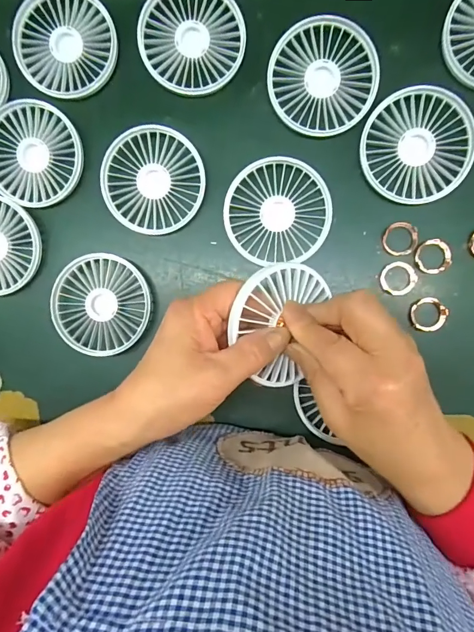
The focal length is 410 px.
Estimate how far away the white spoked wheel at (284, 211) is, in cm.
34.8
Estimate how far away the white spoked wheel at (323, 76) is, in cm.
33.6
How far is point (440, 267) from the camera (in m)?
0.336
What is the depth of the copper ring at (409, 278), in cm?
34.4
